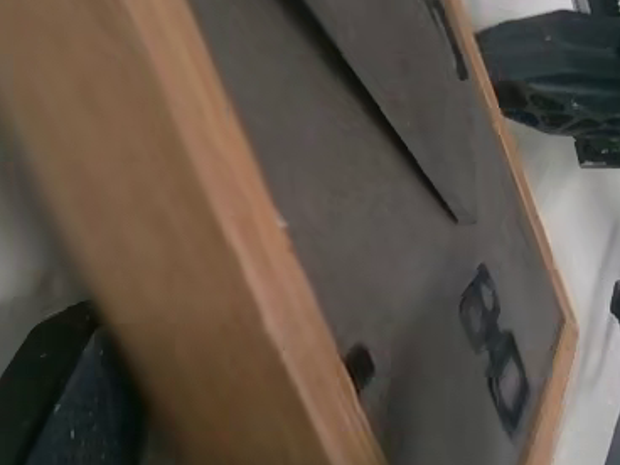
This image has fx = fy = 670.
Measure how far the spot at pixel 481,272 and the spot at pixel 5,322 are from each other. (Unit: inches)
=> approx 3.1 in
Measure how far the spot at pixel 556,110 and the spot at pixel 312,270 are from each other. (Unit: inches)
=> approx 5.2 in
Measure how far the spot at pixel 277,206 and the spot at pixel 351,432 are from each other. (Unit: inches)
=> approx 1.1 in
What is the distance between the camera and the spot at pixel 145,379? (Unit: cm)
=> I'd estimate 7.7 cm.
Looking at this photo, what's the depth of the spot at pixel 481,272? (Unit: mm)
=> 122 mm, roughly.
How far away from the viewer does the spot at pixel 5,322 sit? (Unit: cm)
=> Roughly 8.0 cm from the viewpoint.
